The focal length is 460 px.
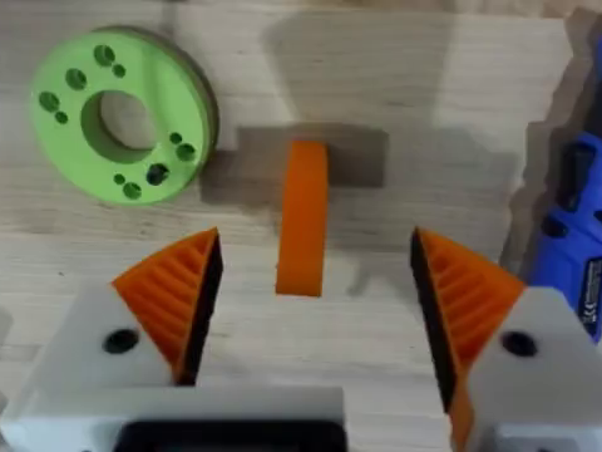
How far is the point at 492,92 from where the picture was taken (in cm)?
23.5

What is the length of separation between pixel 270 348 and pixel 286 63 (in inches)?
7.59

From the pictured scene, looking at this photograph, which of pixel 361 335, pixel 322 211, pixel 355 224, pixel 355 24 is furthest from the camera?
pixel 361 335

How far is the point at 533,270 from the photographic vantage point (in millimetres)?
260

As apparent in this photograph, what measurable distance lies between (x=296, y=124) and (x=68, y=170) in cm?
12.3

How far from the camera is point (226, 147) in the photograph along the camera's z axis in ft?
0.84

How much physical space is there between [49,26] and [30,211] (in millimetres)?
110

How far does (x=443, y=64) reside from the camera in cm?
23.0

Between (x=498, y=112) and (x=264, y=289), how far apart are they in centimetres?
17.4

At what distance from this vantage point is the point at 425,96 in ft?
0.78

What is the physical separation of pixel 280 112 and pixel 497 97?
0.11 meters

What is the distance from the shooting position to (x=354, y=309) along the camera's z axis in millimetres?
305

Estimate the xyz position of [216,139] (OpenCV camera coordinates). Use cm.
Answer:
(-4.6, -4.7, 25.0)

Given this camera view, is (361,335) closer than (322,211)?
No

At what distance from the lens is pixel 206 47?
231 millimetres

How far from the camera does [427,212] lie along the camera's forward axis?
269 millimetres

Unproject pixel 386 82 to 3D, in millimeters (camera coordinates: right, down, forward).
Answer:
(44, -74, 235)

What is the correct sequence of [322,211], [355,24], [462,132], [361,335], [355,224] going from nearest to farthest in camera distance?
[322,211], [355,24], [462,132], [355,224], [361,335]

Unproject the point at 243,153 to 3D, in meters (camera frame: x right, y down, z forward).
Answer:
(-0.032, -0.040, 0.257)

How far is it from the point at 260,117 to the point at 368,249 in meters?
0.10

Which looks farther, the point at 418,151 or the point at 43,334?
the point at 43,334

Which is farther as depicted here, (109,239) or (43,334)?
(43,334)

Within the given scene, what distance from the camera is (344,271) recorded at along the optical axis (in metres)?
0.29
